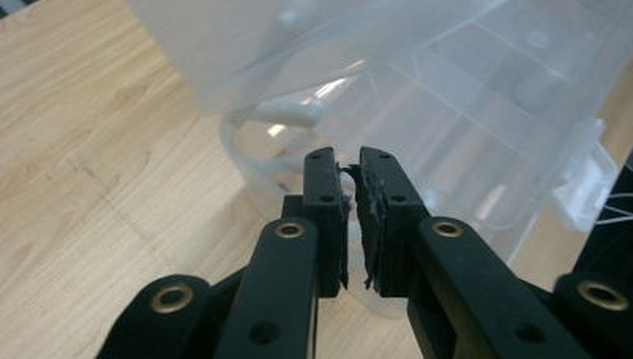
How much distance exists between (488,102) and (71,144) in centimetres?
41.9

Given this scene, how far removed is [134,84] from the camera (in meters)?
0.347

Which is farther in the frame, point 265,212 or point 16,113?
point 16,113

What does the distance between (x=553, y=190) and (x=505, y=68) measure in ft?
0.704

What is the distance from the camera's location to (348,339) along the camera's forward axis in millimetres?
258

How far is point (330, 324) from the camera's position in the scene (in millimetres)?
261

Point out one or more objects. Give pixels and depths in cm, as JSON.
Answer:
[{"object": "box wall", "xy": [479, 111], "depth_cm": 36.5}]

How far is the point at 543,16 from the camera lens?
42.6 cm

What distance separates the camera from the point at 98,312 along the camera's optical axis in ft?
0.845

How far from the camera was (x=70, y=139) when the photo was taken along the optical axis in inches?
12.48

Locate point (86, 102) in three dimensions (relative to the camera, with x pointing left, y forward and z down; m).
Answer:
(0.224, 0.335, -0.075)

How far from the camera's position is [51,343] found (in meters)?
0.248

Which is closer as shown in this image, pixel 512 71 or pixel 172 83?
pixel 172 83

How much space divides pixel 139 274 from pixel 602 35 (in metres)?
0.573

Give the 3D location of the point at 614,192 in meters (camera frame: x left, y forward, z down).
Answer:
(-0.337, 0.378, 0.014)

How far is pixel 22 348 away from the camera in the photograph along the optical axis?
245 millimetres

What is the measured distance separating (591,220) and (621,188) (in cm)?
21.7

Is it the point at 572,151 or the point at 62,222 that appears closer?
the point at 572,151
